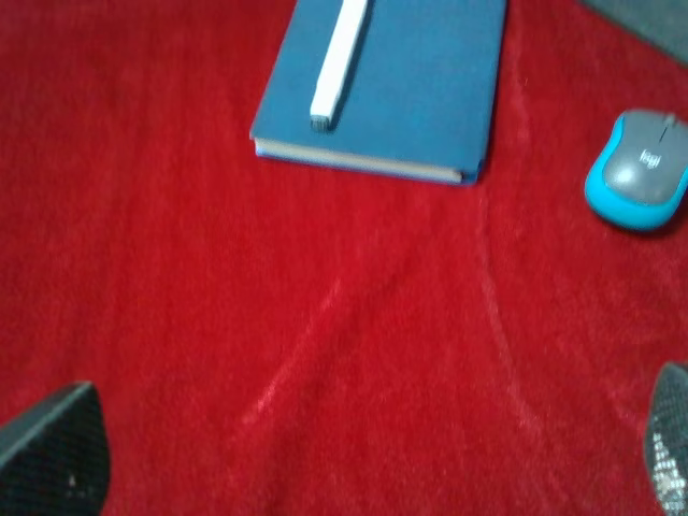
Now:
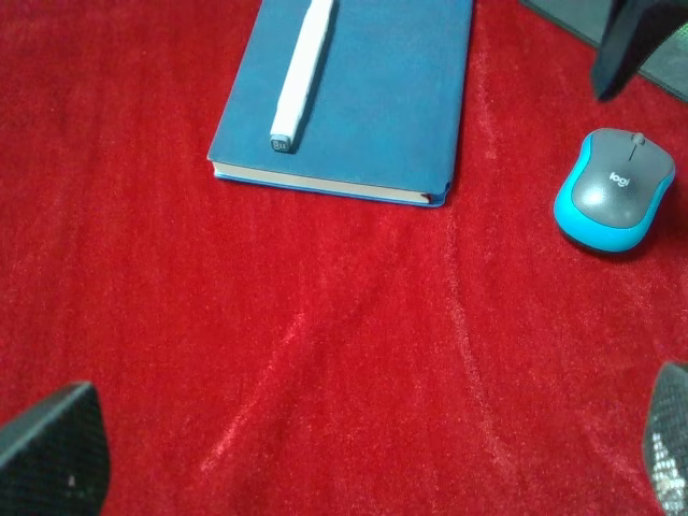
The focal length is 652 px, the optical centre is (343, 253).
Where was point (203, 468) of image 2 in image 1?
[245, 421]
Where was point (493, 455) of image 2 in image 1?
[520, 418]
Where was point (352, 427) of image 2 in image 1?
[384, 388]
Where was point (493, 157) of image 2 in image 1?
[527, 136]
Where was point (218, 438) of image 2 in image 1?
[259, 394]
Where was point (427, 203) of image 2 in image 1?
[460, 180]
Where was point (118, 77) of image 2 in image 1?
[165, 59]
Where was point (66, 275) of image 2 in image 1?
[117, 243]
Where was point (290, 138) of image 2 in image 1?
[328, 118]
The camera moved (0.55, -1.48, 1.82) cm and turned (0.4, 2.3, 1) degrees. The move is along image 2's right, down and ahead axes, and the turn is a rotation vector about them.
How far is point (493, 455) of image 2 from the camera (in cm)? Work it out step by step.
Same point in image 1: (520, 418)
Lens distortion: small
Without the rotation = (520, 418) rotated by (-0.4, -2.3, -1) degrees = (495, 418)
Disparity in y = 418 - 455 = -37 px
Pixels from centre = 418 - 253 = 165 px
Depth = (focal length · move down - pixels from centre · move ahead) / disparity = (652 · (-1.48) - 165 · 1.82) / (-37) = (-964.96 - 300.3) / (-37) = -1265.26 / (-37) = 34.2 cm
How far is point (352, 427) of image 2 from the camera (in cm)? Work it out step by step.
Same point in image 1: (384, 388)
Lens distortion: small
Without the rotation = (384, 388) rotated by (-0.4, -2.3, -1) degrees = (360, 392)
Disparity in y = 392 - 427 = -35 px
Pixels from centre = 392 - 253 = 139 px
Depth = (focal length · move down - pixels from centre · move ahead) / disparity = (652 · (-1.48) - 139 · 1.82) / (-35) = (-964.96 - 252.98) / (-35) = -1217.94 / (-35) = 34.8 cm
